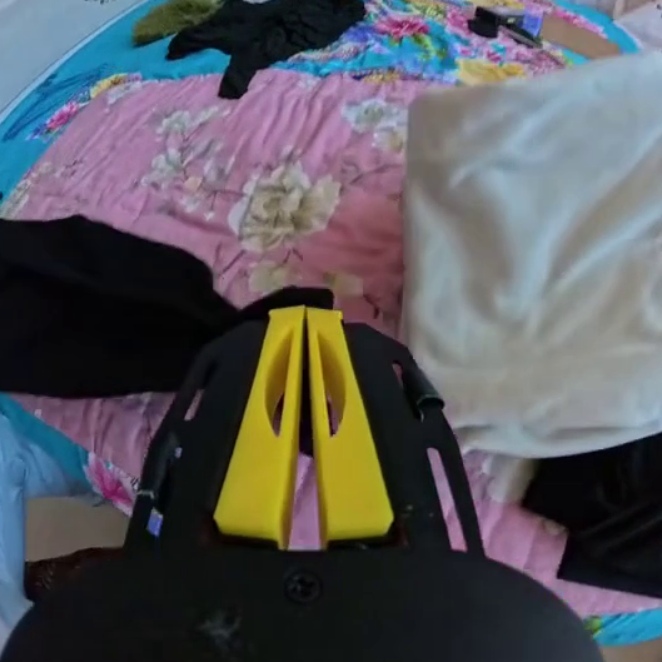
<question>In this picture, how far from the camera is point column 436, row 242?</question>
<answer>0.33 m.</answer>
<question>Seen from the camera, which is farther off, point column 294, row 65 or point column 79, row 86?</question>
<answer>Point column 79, row 86.</answer>
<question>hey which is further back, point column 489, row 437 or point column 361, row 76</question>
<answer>Point column 361, row 76.</answer>
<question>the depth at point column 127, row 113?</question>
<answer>0.79 m.</answer>
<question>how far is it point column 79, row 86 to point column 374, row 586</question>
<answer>1.68 m.</answer>
